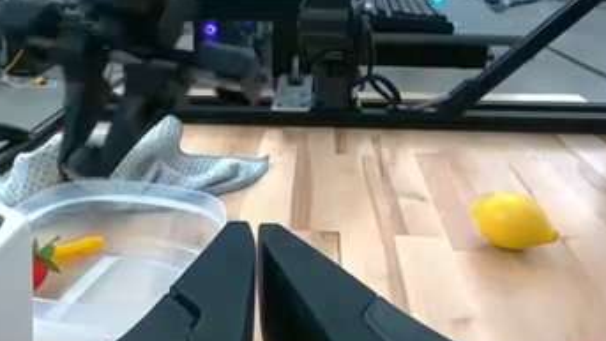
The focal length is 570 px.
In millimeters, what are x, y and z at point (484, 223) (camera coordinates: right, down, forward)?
(151, 44, 522)

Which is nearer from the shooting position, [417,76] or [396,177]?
[396,177]

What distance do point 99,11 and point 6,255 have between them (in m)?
0.19

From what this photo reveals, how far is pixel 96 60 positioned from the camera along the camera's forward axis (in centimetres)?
35.4

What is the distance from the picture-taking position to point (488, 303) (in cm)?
44.9

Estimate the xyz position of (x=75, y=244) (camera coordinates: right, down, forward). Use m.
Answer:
(-0.194, 0.064, 0.466)

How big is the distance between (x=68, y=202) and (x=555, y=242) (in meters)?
0.44

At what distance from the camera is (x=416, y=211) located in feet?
1.93

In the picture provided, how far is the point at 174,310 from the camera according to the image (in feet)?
0.23

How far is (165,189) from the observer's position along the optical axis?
553mm

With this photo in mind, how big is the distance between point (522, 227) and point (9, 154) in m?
0.55

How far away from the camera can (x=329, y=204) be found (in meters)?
0.59

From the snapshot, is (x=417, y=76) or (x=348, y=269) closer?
(x=348, y=269)

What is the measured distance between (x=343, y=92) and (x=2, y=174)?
0.47 m

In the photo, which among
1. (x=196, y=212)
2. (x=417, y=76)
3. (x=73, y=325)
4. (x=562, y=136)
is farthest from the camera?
(x=417, y=76)

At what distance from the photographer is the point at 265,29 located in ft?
4.18

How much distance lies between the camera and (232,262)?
86 millimetres

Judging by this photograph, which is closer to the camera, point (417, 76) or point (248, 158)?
point (248, 158)

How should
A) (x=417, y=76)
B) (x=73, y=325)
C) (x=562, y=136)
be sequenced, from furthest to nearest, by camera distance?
1. (x=417, y=76)
2. (x=562, y=136)
3. (x=73, y=325)

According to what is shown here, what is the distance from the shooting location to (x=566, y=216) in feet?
1.95

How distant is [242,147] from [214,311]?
66.9 centimetres

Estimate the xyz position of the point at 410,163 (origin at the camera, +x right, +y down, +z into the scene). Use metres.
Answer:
(0.122, -0.009, 0.706)

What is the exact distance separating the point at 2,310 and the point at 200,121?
628mm
